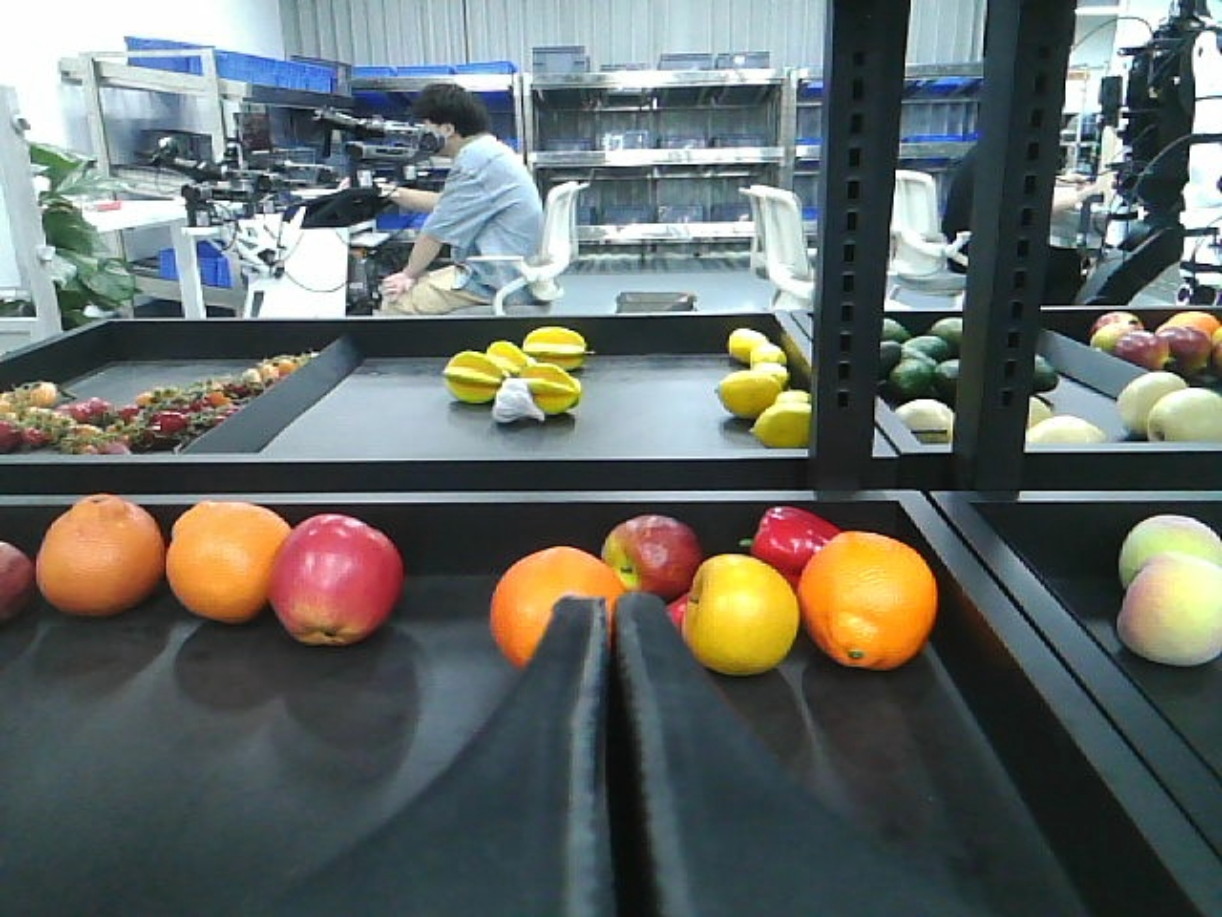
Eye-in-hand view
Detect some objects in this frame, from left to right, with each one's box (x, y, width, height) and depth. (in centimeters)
1. orange fruit: [36, 493, 130, 124], 73.4 cm
2. orange fruit: [166, 501, 124, 122], 71.2 cm
3. red apple: [269, 514, 136, 132], 67.7 cm
4. orange fruit: [491, 546, 135, 121], 62.8 cm
5. red apple: [601, 514, 102, 88], 72.2 cm
6. yellow lemon: [716, 369, 65, 49], 120.8 cm
7. yellow lemon: [727, 327, 41, 38], 146.9 cm
8. red bell pepper: [748, 506, 92, 82], 74.1 cm
9. yellow lemon: [750, 401, 61, 48], 108.5 cm
10. orange fruit: [798, 531, 140, 138], 63.1 cm
11. red apple: [1113, 331, 57, 40], 131.6 cm
12. red apple: [1155, 325, 57, 51], 134.5 cm
13. orange fruit: [1159, 309, 63, 29], 141.4 cm

